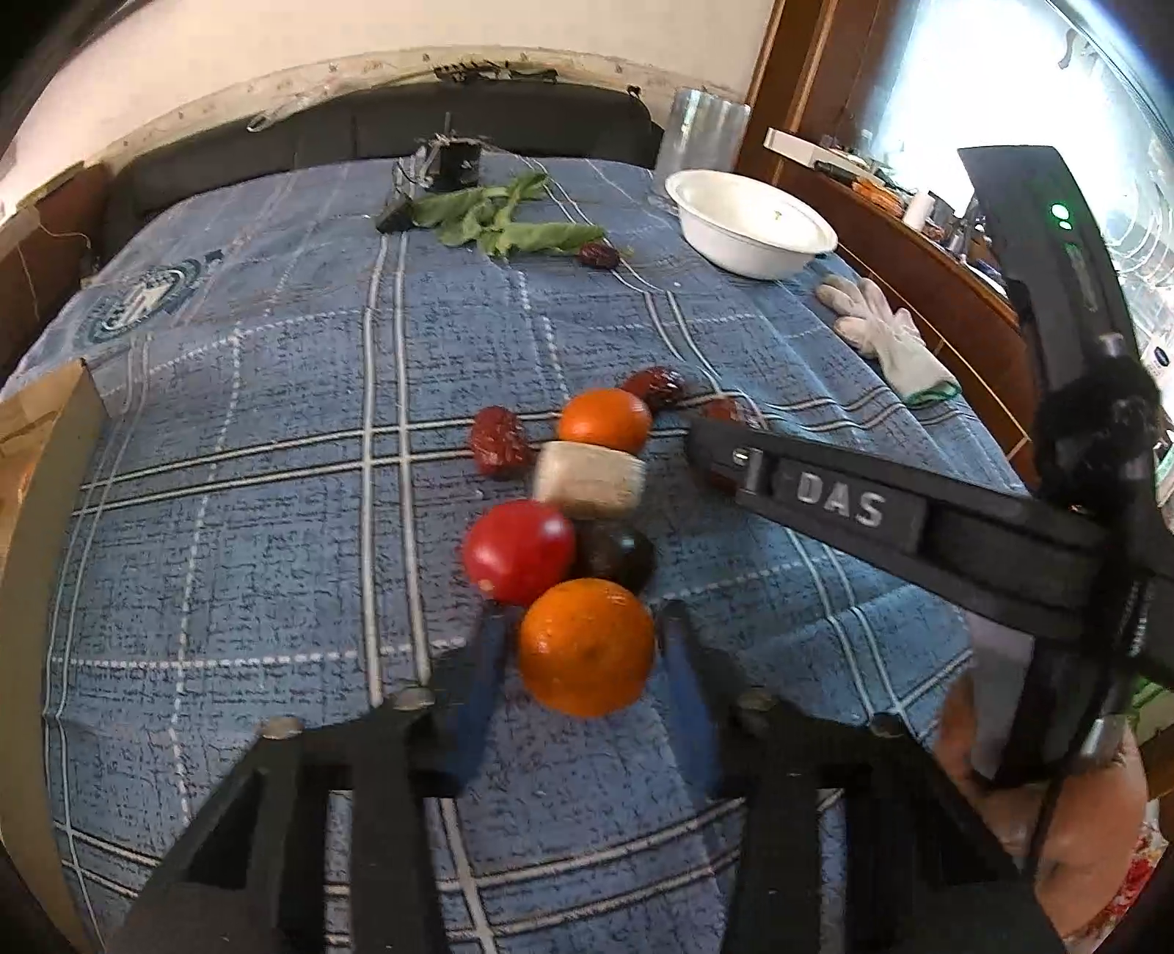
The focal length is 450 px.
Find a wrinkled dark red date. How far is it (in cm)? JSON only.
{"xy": [499, 445], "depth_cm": 15.4}
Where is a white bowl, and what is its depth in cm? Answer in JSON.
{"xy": [780, 230], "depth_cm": 34.0}
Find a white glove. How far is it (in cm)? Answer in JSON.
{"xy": [882, 336], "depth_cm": 26.8}
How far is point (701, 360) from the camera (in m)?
0.230
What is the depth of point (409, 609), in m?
0.125
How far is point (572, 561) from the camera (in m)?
0.126
